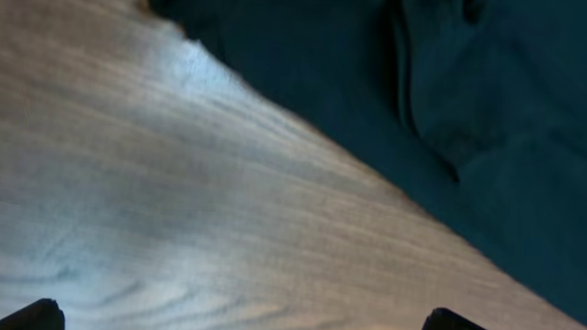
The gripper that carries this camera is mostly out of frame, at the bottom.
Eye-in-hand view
**Are my fingertips within 40 centimetres of the cloth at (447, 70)?**
Yes.

